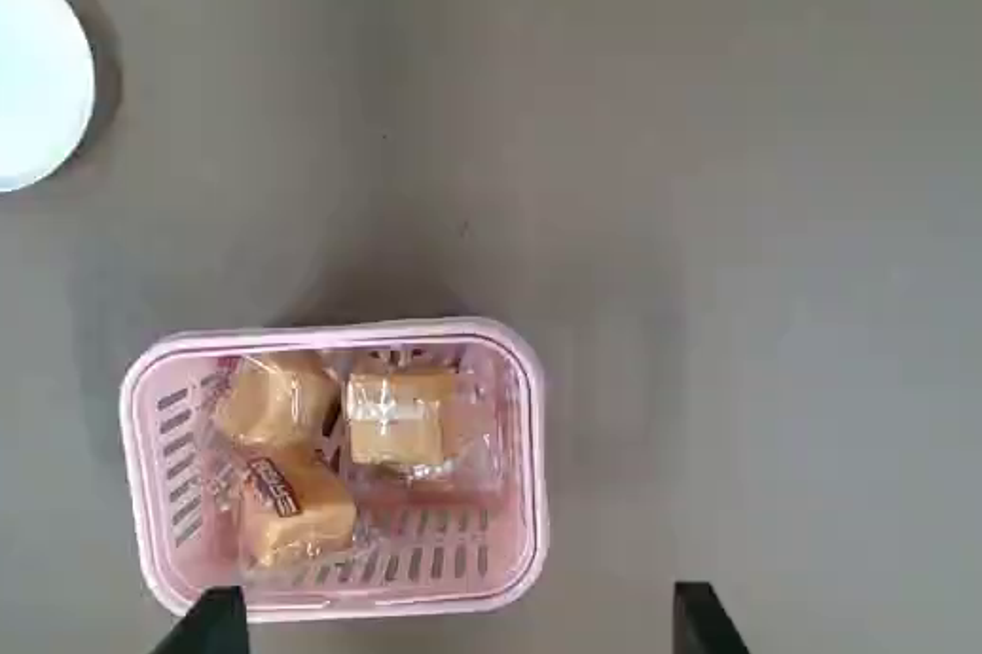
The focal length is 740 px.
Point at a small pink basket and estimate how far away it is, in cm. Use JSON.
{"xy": [438, 556], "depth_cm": 56.4}
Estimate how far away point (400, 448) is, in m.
0.556
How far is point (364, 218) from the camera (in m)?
0.604
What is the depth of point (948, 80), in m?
0.587
